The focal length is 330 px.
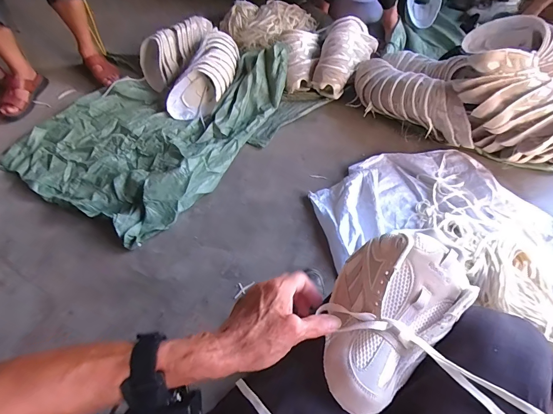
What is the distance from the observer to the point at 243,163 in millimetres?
1107

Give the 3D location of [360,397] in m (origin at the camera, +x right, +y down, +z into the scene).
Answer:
(0.080, 0.182, 0.312)

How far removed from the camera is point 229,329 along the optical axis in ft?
1.03

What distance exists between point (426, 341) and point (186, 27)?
1.41 metres

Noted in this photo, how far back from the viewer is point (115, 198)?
98.6 cm

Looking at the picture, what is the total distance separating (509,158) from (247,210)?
90.2cm

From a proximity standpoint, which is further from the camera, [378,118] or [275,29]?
[275,29]

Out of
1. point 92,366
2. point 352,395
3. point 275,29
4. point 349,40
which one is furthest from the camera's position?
point 275,29

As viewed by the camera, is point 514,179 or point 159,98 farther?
point 159,98

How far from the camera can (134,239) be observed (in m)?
0.94

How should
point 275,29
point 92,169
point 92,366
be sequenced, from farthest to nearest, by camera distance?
point 275,29, point 92,169, point 92,366

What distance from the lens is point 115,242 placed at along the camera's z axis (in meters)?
0.94

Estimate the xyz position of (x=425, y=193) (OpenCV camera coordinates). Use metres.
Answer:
(0.470, -0.041, 1.037)

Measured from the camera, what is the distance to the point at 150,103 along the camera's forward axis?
4.199 ft

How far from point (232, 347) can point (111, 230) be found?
767 mm

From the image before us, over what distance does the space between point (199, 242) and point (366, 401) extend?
70.6 cm

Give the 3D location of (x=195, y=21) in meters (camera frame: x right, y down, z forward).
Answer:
(-0.333, -0.765, 1.351)

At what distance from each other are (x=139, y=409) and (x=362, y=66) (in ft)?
4.24

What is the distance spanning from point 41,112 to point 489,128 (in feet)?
5.17

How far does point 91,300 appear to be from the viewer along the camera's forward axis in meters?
0.88

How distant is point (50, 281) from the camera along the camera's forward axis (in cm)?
91.8

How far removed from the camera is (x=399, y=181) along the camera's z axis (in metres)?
1.08

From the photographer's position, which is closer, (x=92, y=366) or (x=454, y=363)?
(x=92, y=366)
